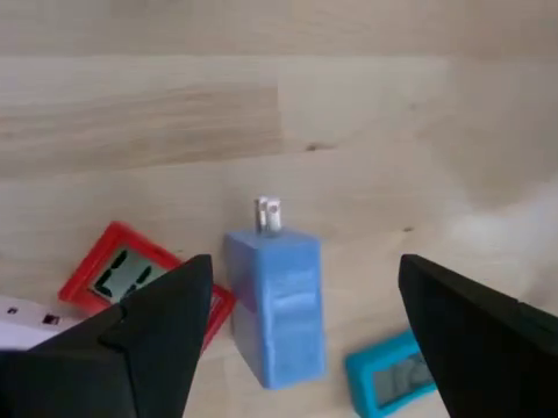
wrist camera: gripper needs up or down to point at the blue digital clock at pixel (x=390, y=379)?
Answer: Down
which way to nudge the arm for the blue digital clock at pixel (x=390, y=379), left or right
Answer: Right
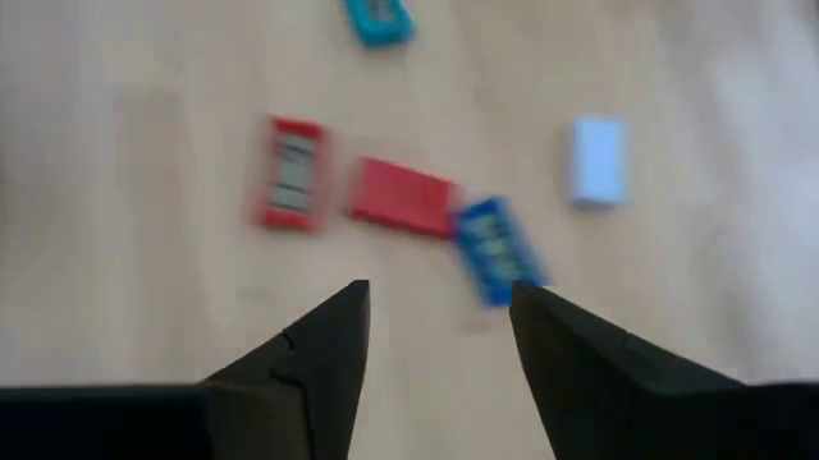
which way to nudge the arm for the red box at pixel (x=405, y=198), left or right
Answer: Left
